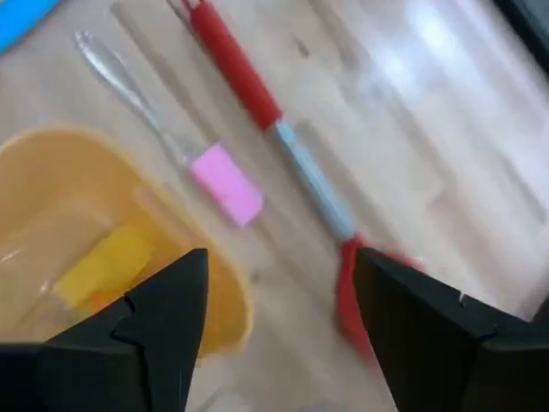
Find the distance between the brush at <222, 182> and the camera. [millimetres] A rough figure will do.
Answer:
280mm.
Would the spot at <509, 95> be farther from the viewpoint than the spatula at <268, 113>? (yes/no)
Answer:
Yes.
quick q: the spot at <119, 394> farther from cam than the spot at <12, 94>? (yes/no)
Answer:
No.
